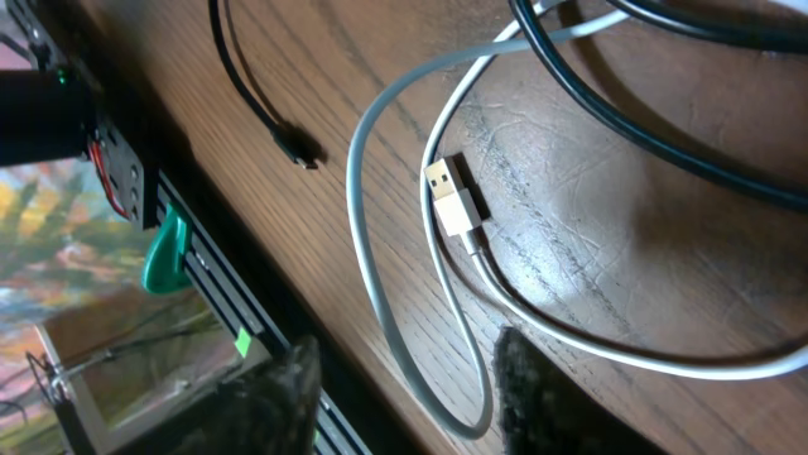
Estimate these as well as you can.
Estimate the left/right move needed to align the gripper with the green clip @ (x=164, y=279). Tell me briefly.
Maybe 16.4 cm to the left.
How much approach distance remains between the fingertips and the green clip @ (x=164, y=279)? Tell me briefly.
It's 16.8 cm.
